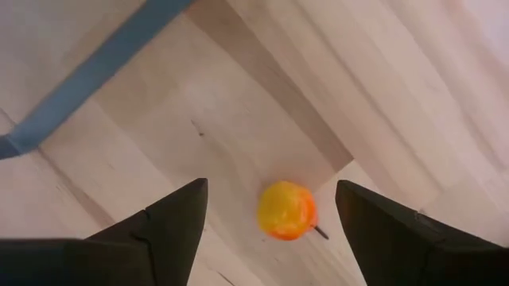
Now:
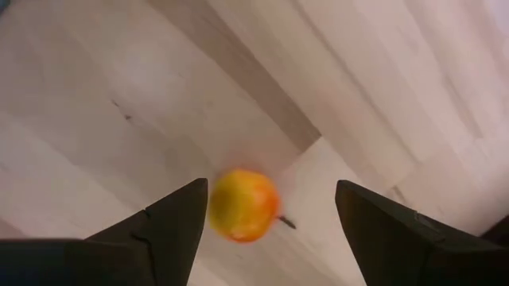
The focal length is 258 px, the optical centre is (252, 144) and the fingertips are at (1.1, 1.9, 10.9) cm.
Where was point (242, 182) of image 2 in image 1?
[286, 190]
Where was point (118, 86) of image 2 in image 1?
[197, 110]
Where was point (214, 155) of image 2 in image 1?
[264, 168]
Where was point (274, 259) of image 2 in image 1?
[306, 265]
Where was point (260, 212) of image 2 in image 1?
[300, 215]
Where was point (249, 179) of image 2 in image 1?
[291, 188]
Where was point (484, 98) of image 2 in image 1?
[505, 136]
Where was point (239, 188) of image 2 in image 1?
[284, 195]
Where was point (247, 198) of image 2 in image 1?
[290, 202]
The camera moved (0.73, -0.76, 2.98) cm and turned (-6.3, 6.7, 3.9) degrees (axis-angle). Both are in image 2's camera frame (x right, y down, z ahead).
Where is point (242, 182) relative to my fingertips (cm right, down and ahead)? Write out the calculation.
Same point in image 1: (286, 190)
Lens distortion: small
Corrected for the turn = (286, 190) rotated by (6.3, -6.7, -3.9) degrees = (257, 160)
Disparity in y = 160 − 182 = -22 px
Pixels from centre = 160 − 144 = 16 px
Depth = (focal length × move down − pixels from centre × move ahead) ÷ disparity = (258 × (-0.76) − 16 × 2.98) ÷ (-22) = (-196.08 − 47.68) ÷ (-22) = -243.76 ÷ (-22) = 11.1 cm
Right of the camera = (x − centre x) × depth ÷ focal length = (242 − 252) × 11.1 ÷ 258 = -0.4 cm
Down from the camera = (y − centre y) × depth ÷ focal length = (182 − 144) × 11.1 ÷ 258 = 1.6 cm
Offset = (right, down, depth) − fingertips = (-0.4, 1.6, 11.1) − (1.1, 1.9, 10.9) = (-1.5, -0.3, 0.2) cm
Between the fingers? yes
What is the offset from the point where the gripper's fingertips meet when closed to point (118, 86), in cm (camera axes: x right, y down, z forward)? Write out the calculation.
Same point in image 1: (197, 110)
Lens distortion: small
Corrected for the turn = (197, 110) rotated by (6.3, -6.7, -3.9) degrees = (160, 84)
Disparity in x = 160 − 118 = 42 px
Pixels from centre = 160 − 252 = -92 px
Depth = (focal length × move right − pixels from centre × move ahead) ÷ disparity = (258 × 0.73 − (-92) × 2.98) ÷ 42 = (188.34 − (-274.16)) ÷ 42 = 462.5 ÷ 42 = 11.0 cm
Right of the camera = (x − centre x) × depth ÷ focal length = (118 − 252) × 11.0 ÷ 258 = -5.7 cm
Down from the camera = (y − centre y) × depth ÷ focal length = (86 − 144) × 11.0 ÷ 258 = -2.5 cm
Offset = (right, down, depth) − fingertips = (-5.7, -2.5, 11.0) − (1.1, 1.9, 10.9) = (-6.8, -4.4, 0.1) cm
Between the fingers? no
